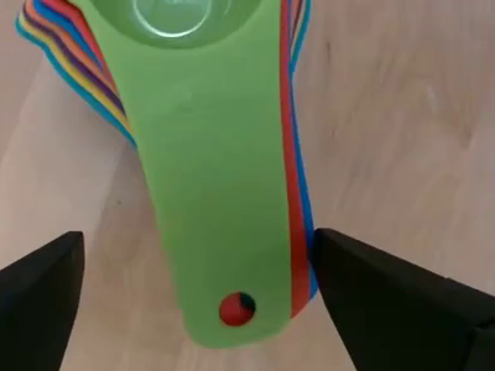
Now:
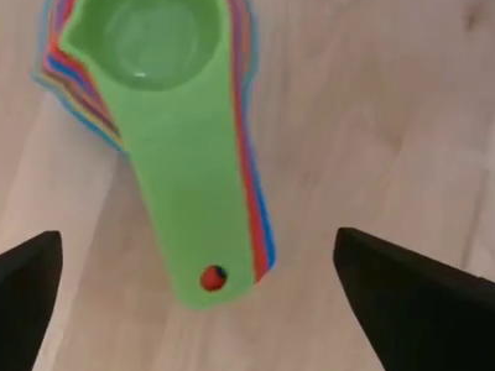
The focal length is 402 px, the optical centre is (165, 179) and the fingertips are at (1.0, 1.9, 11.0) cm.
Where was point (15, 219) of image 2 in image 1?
out of view
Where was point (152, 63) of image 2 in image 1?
[173, 16]
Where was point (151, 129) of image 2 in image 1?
[168, 97]
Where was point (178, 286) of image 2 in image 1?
[191, 316]
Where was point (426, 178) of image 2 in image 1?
out of view
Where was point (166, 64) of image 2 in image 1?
[192, 18]
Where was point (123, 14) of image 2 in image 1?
out of view
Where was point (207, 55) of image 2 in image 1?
[250, 6]
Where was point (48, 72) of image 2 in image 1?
[36, 21]
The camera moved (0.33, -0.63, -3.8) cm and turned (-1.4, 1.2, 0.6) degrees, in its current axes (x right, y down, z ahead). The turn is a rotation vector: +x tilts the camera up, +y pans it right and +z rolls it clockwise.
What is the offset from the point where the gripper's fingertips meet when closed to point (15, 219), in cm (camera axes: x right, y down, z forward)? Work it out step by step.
Match in image 1: out of view, so can't triangulate
Depth ≈ 20.3 cm
Right of the camera = (x - centre x) · depth / focal length = (15 - 165) · 20.3 / 402 = -7.6 cm
Down from the camera = (y - centre y) · depth / focal length = (219 - 179) · 20.3 / 402 = 2.0 cm
From the fingertips = (right, down, depth) - fingertips = (-7.6, 2.0, 20.3) - (1.0, 1.9, 11.0) = (-8.6, 0.1, 9.3) cm
Is that point where the fingertips would close? no
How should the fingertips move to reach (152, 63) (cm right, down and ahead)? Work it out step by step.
Match in image 1: (173, 16)
Lens distortion: small
Without the rotation = (173, 16) rotated by (1.4, -1.2, -0.6) degrees = (163, 4)
Parallax in y = 4 - 63 = -59 px
Pixels from centre = 4 - 179 = -175 px
Depth = (focal length · move down - pixels from centre · move ahead) / parallax = (402 · (-0.63) - (-175) · (-3.8)) / (-59) = (-253.26 - 665) / (-59) = -918.26 / (-59) = 15.6 cm
Right of the camera = (x - centre x) · depth / focal length = (152 - 165) · 15.6 / 402 = -0.5 cm
Down from the camera = (y - centre y) · depth / focal length = (63 - 179) · 15.6 / 402 = -4.5 cm
From the fingertips = (right, down, depth) - fingertips = (-0.5, -4.5, 15.6) - (1.0, 1.9, 11.0) = (-1.5, -6.4, 4.6) cm
Is that point where the fingertips would close? no
